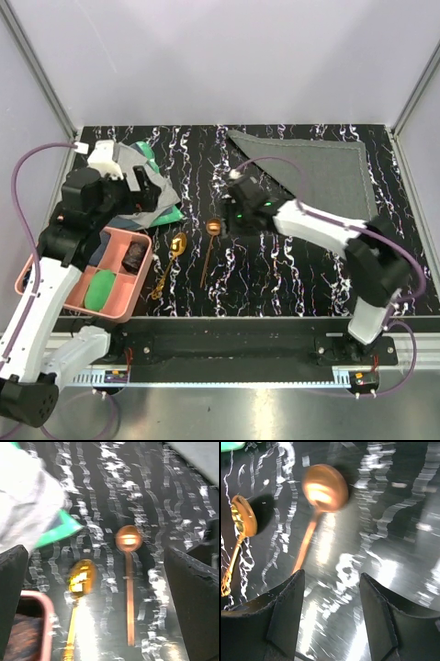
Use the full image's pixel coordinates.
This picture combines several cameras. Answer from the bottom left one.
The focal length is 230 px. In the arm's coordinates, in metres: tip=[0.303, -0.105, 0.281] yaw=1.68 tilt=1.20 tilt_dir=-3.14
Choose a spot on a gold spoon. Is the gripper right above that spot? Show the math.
Gold spoon: pixel (81, 580)
Going straight down, the gripper lands at: (55, 580)
Gap right in the picture ~ 0.040 m
Gap up in the picture ~ 0.000 m
Picture right, in the arm's axes = (cos(yaw), sin(yaw)) = (cos(1.68), sin(1.68)) = (-0.109, 0.994)
Picture up, in the arm's axes = (-sin(yaw), cos(yaw)) = (-0.994, -0.109)
Move = gap right * picture right + gap up * picture up = 0.040 * (-0.109, 0.994) + 0.000 * (-0.994, -0.109) = (-0.004, 0.040) m
New position = tip + move = (0.303, -0.105) + (-0.004, 0.040) = (0.299, -0.065) m
Distance to move = sqrt((-0.004)**2 + 0.040**2) = 0.040 m
Lined up (within 0.02 m)? 0.040 >= 0.02, so no
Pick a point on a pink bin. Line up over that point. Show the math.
Pink bin: pixel (44, 614)
Going straight down, the gripper lands at: (55, 580)
Gap right in the picture ~ -0.018 m
Gap up in the picture ~ -0.050 m
Picture right, in the arm's axes = (cos(yaw), sin(yaw)) = (cos(1.68), sin(1.68)) = (-0.109, 0.994)
Picture up, in the arm's axes = (-sin(yaw), cos(yaw)) = (-0.994, -0.109)
Move = gap right * picture right + gap up * picture up = -0.018 * (-0.109, 0.994) + (-0.050) * (-0.994, -0.109) = (0.052, -0.012) m
New position = tip + move = (0.303, -0.105) + (0.052, -0.012) = (0.355, -0.117) m
Distance to move = sqrt(0.052**2 + (-0.012)**2) = 0.053 m
Lined up before the move (within 0.02 m)? 0.053 >= 0.02, so no
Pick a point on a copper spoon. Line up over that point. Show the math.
Copper spoon: pixel (129, 555)
Going straight down, the gripper lands at: (55, 580)
Gap right in the picture ~ 0.136 m
Gap up in the picture ~ 0.051 m
Picture right, in the arm's axes = (cos(yaw), sin(yaw)) = (cos(1.68), sin(1.68)) = (-0.109, 0.994)
Picture up, in the arm's axes = (-sin(yaw), cos(yaw)) = (-0.994, -0.109)
Move = gap right * picture right + gap up * picture up = 0.136 * (-0.109, 0.994) + 0.051 * (-0.994, -0.109) = (-0.066, 0.130) m
New position = tip + move = (0.303, -0.105) + (-0.066, 0.130) = (0.237, 0.025) m
Distance to move = sqrt((-0.066)**2 + 0.130**2) = 0.146 m
Lined up before the move (within 0.02 m)? 0.146 >= 0.02, so no
